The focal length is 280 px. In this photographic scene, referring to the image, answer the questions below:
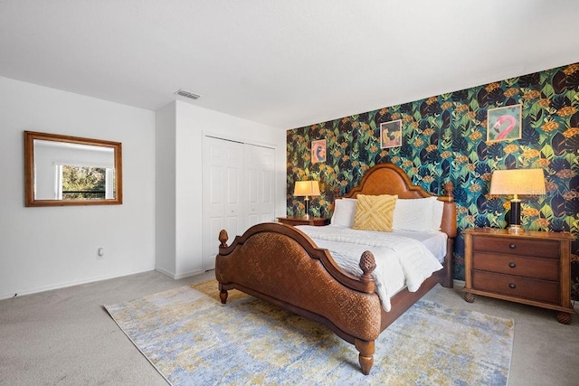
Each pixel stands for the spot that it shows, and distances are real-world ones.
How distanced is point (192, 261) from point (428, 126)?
3.60 meters

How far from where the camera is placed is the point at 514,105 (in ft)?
9.61

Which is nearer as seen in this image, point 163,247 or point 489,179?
point 489,179

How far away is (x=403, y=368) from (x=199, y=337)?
4.75 ft

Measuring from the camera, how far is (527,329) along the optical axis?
2217 mm

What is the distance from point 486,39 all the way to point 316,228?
241 cm

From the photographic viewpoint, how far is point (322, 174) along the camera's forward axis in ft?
15.3

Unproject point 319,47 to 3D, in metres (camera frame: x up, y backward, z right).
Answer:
(1.22, -2.31, 0.25)

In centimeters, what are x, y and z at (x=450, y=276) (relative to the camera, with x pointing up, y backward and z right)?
(-96, -320, 187)

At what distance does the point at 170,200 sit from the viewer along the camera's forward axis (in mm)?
3730

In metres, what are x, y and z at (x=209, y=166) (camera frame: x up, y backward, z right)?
(0.38, -4.03, -1.17)

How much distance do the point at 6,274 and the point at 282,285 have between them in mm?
3064

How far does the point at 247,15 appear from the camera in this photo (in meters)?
1.91

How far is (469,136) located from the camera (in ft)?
10.5

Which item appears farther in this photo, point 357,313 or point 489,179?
point 489,179

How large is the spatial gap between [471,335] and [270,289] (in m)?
1.60

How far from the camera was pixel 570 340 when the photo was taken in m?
2.06

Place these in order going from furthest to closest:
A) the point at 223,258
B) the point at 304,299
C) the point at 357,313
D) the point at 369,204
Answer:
the point at 369,204 → the point at 223,258 → the point at 304,299 → the point at 357,313

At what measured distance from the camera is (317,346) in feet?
6.49

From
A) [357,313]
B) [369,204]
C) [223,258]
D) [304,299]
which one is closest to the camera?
[357,313]

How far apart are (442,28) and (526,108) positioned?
1600mm

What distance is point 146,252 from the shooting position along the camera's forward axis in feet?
13.1

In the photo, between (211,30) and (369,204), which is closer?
(211,30)
